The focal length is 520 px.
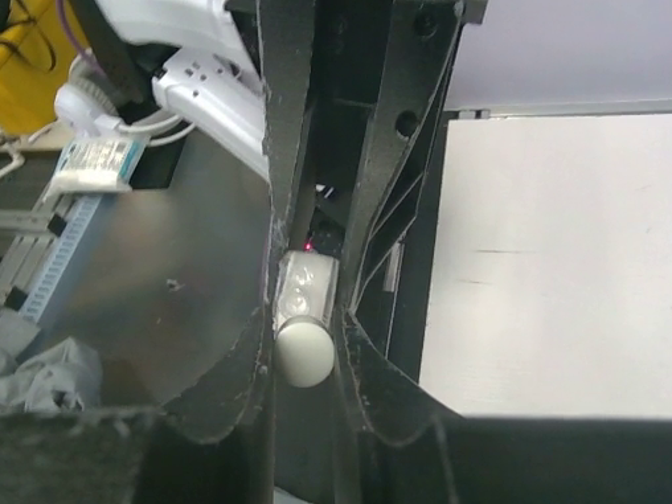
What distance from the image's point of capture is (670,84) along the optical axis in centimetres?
68.6

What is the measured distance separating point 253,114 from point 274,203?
12.29 inches

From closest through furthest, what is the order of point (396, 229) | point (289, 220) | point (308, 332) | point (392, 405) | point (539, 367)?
1. point (392, 405)
2. point (308, 332)
3. point (289, 220)
4. point (396, 229)
5. point (539, 367)

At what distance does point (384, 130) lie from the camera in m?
0.183

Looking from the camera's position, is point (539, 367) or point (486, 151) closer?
point (539, 367)

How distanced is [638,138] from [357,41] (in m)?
0.562

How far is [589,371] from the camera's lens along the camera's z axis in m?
0.489

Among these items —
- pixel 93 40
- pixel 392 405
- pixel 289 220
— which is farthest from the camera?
pixel 93 40

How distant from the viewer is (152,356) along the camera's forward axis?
0.589m

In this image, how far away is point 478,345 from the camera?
0.524m

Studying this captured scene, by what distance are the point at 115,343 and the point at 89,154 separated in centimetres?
29.0

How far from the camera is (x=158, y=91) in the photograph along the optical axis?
0.484 m

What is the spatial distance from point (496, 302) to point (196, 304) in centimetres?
34.4

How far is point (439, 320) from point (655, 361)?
19.7cm

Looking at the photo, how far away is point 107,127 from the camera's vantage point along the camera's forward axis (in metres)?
0.726

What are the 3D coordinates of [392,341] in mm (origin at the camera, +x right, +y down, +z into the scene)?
(59, 95, 548)

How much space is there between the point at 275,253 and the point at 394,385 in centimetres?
10.9

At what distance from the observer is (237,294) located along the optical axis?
0.615m

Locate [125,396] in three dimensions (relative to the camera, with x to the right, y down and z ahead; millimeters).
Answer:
(-238, 163, 567)

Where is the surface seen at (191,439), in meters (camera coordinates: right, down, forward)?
(-0.011, 0.015, 0.040)

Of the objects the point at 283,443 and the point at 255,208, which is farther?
the point at 255,208

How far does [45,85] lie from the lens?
82.44 inches
